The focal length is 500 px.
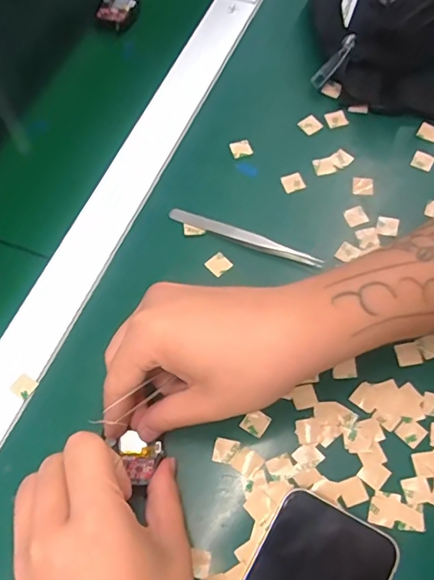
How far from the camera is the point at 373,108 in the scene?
1.417 feet

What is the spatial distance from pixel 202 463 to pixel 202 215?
0.184 m

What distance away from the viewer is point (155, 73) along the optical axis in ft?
2.937

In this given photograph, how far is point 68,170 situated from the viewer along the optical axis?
1025 millimetres

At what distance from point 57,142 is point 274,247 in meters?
0.753

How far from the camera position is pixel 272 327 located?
0.253 m

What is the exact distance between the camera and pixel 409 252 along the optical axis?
278 mm

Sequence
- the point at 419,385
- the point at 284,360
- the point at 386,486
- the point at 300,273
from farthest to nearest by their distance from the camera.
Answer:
the point at 300,273 > the point at 419,385 > the point at 386,486 > the point at 284,360

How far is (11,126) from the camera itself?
0.968 metres

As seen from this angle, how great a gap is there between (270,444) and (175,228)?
0.573 ft

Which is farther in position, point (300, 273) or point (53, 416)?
point (300, 273)

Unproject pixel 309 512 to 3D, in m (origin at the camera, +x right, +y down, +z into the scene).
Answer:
(0.054, 0.129, 0.277)

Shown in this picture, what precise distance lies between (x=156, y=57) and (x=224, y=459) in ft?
2.453

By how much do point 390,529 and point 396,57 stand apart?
345 mm

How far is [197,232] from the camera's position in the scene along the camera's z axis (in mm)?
380

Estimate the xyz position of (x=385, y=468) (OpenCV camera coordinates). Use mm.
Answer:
(103, 109, 296)

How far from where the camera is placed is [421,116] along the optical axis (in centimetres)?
42.7

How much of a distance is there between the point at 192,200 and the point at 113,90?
61.5cm

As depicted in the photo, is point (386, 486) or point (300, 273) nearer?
point (386, 486)

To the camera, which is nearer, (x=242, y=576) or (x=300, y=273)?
(x=242, y=576)

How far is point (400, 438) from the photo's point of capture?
30.5 cm

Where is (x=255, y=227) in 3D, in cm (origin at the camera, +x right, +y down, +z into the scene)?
(2.8, -4.4, 37.6)

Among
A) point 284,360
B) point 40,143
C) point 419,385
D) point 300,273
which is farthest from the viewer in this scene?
point 40,143
